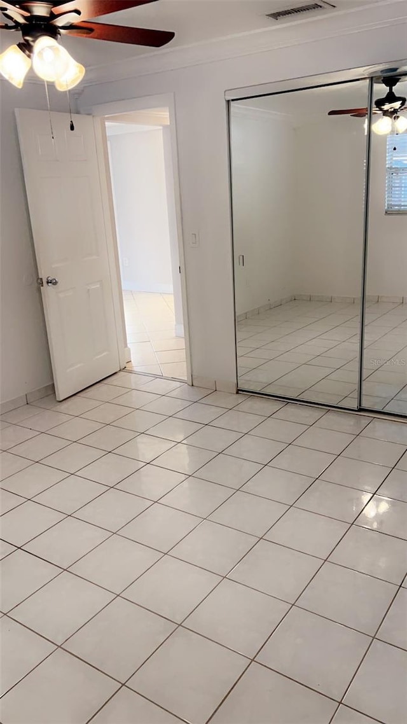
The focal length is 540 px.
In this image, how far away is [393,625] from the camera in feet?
6.30

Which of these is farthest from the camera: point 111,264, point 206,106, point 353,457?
point 111,264

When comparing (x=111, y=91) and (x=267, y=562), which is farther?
(x=111, y=91)

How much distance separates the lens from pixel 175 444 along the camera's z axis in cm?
338

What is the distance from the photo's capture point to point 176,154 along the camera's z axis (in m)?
3.92

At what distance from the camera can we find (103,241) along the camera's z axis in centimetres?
448

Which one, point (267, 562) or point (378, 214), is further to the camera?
point (378, 214)

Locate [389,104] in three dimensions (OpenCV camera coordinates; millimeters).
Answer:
(1094, -1513, 3182)

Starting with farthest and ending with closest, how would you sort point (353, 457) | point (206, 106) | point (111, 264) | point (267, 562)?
point (111, 264)
point (206, 106)
point (353, 457)
point (267, 562)

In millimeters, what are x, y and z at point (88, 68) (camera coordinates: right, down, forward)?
(-846, -2162, 3986)

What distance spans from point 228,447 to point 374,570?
128 centimetres

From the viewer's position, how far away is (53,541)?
2506 millimetres

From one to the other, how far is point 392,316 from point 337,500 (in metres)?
1.52

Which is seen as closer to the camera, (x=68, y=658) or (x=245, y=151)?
(x=68, y=658)

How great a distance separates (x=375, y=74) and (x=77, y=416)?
9.48 feet

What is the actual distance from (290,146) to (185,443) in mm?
2138

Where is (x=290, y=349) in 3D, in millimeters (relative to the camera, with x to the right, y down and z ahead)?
(669, -96, 4168)

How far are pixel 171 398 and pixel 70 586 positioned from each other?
2.05 m

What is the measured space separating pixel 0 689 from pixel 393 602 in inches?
55.4

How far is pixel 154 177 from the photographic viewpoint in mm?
8039

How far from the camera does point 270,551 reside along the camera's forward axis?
234cm

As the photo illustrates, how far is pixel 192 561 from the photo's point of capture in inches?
90.9

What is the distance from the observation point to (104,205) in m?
4.45
